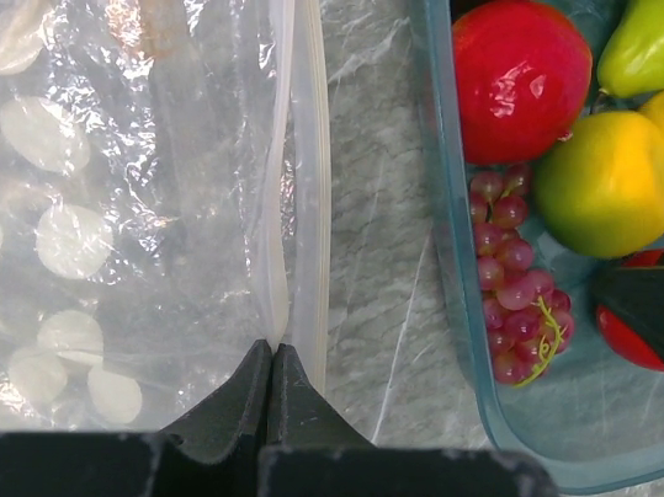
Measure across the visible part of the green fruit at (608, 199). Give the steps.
Physical size ≈ 7.2 cm
Opposite edges: (582, 120), (627, 254)
Size in the image = √((627 − 582)² + (254 − 120)²) = 141 px
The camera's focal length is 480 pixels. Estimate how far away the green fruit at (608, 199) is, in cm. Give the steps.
Distance from the camera = focal length × physical size ÷ size in the image = 480 × 7.2 ÷ 141 = 24.5 cm
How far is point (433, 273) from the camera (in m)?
0.298
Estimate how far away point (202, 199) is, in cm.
23.4
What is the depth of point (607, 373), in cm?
34.5
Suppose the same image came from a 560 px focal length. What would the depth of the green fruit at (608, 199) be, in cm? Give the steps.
Distance from the camera = focal length × physical size ÷ size in the image = 560 × 7.2 ÷ 141 = 28.6 cm
